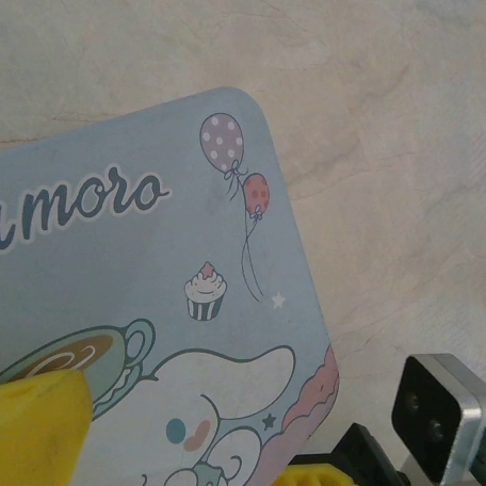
### Give the distance from the end effector fingertips to the tin near (116, 295). Give it in cm. No need to be exact. Digits only.
5

